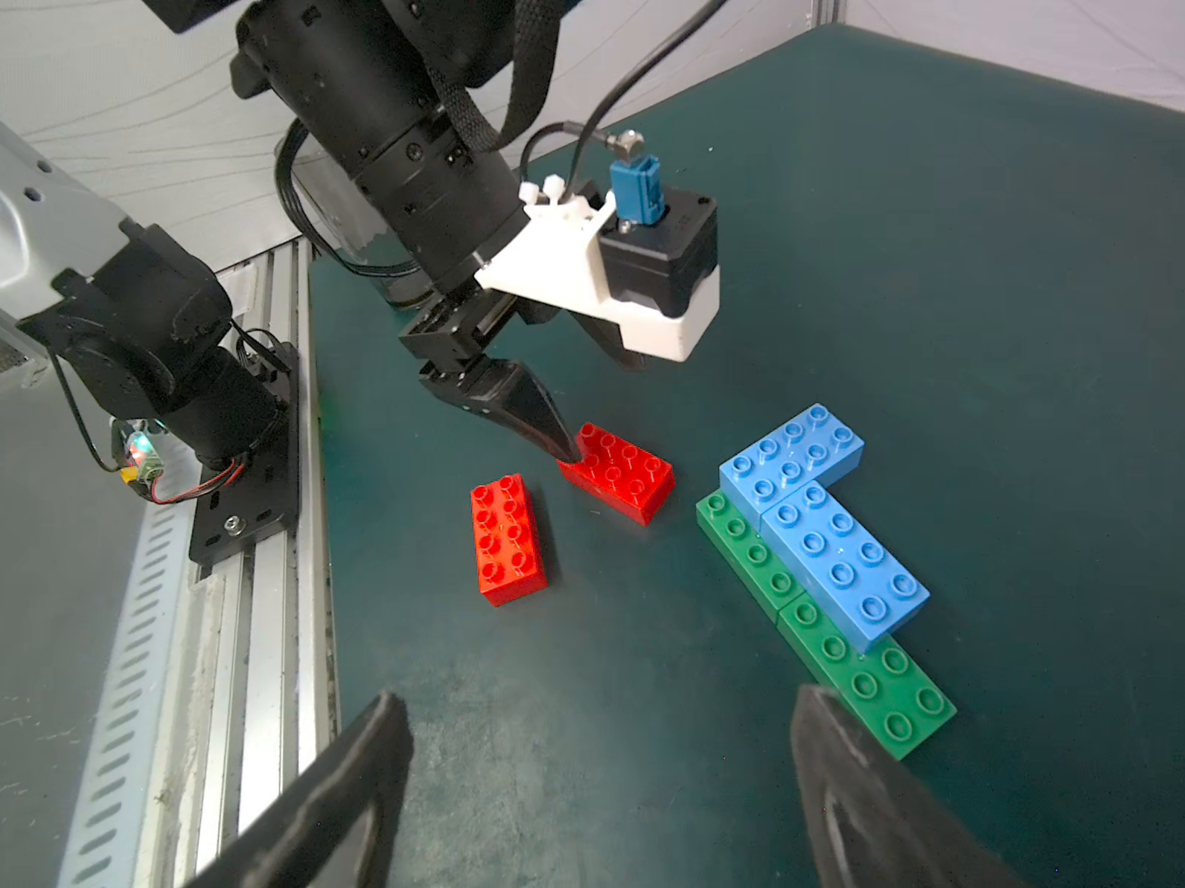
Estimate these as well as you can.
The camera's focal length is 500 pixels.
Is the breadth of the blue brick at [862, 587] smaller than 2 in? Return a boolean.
true
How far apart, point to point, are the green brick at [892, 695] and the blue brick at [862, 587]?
approximately 1.7 in
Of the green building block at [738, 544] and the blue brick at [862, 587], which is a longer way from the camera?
the green building block
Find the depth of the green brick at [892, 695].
approximately 8.3 in
